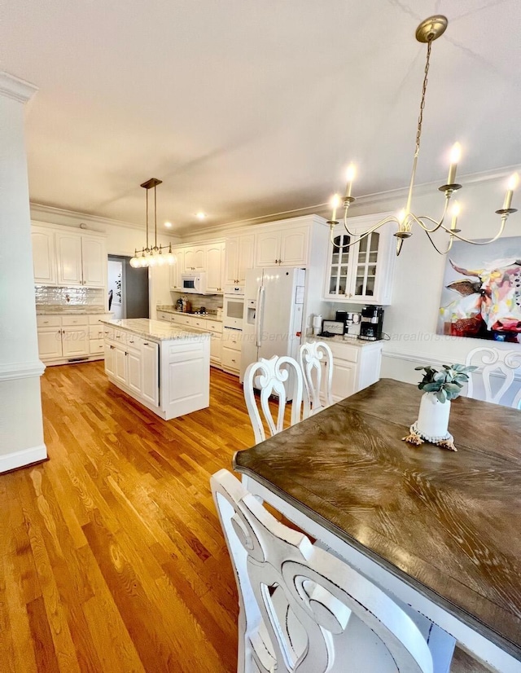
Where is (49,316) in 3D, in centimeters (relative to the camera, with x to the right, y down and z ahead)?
(-336, -32, 450)

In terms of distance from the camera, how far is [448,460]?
114 centimetres

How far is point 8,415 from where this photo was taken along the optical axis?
208 cm

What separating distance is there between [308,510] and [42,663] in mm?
1206

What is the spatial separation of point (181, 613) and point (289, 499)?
90cm

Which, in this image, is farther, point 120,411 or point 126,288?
point 126,288

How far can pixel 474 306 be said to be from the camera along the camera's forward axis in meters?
2.89

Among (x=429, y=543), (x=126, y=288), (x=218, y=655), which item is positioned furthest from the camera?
(x=126, y=288)

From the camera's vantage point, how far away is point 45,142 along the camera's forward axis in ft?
8.27

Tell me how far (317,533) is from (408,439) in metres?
0.67

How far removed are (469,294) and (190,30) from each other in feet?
10.2

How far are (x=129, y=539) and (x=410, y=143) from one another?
3.36 m

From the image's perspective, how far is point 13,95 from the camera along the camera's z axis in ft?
6.00

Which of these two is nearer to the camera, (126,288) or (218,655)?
(218,655)

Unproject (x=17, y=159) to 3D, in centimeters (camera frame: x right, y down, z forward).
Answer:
(-163, -119, 189)

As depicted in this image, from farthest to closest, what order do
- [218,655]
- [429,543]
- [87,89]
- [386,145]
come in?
[386,145] > [87,89] > [218,655] > [429,543]

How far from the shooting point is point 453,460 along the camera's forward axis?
1.14 m

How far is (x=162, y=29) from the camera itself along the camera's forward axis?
4.53 feet

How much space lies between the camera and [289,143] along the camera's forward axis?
2352mm

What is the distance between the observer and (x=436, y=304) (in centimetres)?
311

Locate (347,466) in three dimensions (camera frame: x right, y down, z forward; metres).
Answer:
(0.33, 0.49, 1.07)

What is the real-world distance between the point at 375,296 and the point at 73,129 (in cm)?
328

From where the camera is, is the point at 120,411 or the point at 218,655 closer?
the point at 218,655
